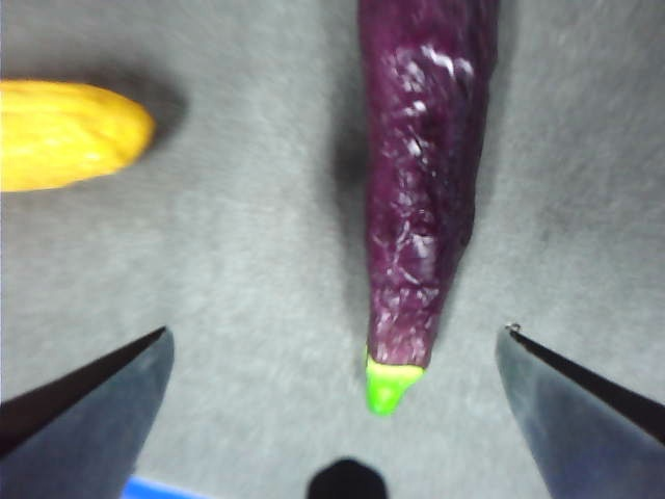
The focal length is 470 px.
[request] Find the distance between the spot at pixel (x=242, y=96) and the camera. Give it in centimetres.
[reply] 18.1 centimetres
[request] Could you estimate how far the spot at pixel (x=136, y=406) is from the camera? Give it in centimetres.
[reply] 10.8 centimetres
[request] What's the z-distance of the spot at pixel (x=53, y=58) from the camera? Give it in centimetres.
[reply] 19.2 centimetres
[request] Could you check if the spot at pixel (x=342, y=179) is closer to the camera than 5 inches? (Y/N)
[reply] N
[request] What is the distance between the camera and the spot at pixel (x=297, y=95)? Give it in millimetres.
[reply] 177 millimetres
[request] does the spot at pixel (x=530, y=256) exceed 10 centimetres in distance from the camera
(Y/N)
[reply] Y
